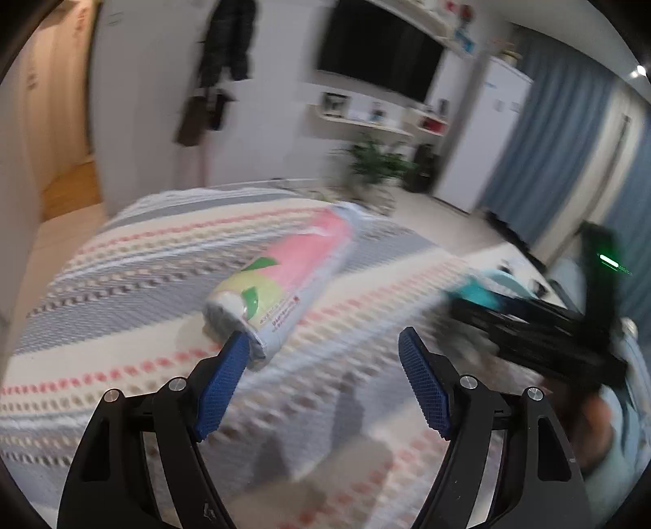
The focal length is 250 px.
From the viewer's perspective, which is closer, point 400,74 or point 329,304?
point 329,304

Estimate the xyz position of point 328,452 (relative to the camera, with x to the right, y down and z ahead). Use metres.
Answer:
(0.002, 0.114, 0.125)

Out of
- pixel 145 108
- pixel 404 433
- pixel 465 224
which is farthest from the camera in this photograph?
pixel 465 224

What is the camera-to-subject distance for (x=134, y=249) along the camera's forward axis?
0.18 metres

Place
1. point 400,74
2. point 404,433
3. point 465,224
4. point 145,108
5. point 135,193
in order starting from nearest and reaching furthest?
point 404,433, point 145,108, point 135,193, point 400,74, point 465,224

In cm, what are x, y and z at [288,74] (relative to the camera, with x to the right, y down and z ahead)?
(-22.4, -117.7, 116.3)

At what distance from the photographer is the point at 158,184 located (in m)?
1.26

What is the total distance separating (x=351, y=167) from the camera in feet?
5.72

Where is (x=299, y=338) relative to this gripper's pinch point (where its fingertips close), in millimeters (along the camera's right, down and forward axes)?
(-18, 16, 47)

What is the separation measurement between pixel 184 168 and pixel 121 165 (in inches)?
17.06

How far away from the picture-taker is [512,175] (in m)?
1.96

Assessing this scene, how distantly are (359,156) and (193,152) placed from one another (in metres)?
1.13

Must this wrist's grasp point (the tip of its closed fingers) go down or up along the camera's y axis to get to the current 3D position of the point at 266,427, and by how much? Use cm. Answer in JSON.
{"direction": "down", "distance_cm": 6.1}

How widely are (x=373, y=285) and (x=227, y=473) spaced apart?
0.20 meters

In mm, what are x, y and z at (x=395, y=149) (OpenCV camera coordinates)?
(621, -1069, 1983)

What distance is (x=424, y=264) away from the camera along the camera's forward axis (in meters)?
0.28

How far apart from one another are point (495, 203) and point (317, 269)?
289.0cm

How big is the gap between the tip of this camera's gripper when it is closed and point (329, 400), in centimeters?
5.6

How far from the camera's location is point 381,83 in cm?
139.7

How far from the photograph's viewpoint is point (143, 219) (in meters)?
0.20

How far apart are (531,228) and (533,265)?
0.41 meters

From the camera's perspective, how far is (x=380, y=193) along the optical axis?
2.10m

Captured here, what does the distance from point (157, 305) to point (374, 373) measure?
17.1 centimetres

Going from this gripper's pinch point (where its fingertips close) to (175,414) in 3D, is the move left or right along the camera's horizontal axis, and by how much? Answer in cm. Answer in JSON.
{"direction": "left", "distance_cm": 4.5}

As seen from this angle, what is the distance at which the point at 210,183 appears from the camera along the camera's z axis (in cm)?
147.5

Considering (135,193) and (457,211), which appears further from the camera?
(457,211)

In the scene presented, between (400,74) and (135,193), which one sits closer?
(135,193)
